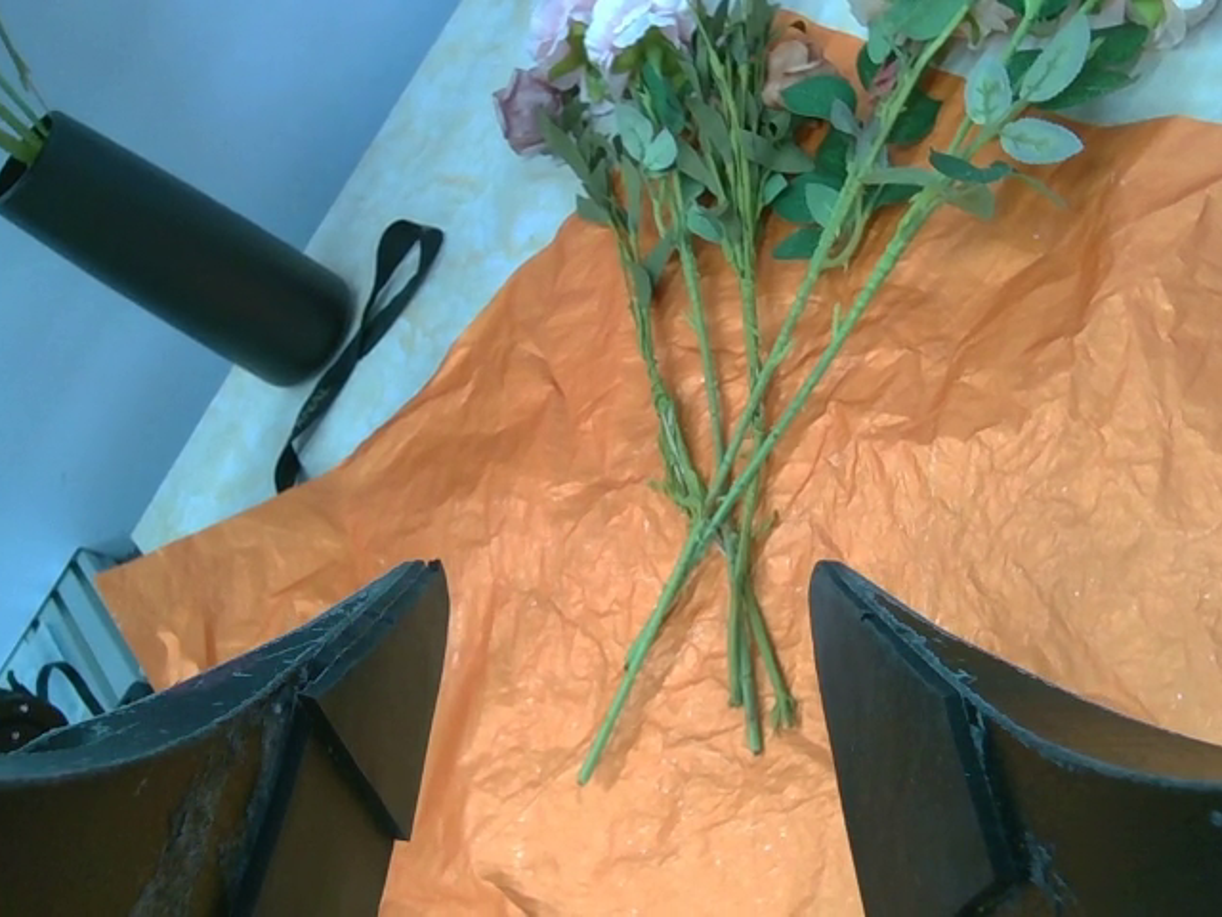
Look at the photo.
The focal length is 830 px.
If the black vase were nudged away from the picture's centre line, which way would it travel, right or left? left
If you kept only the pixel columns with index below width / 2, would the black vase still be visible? yes
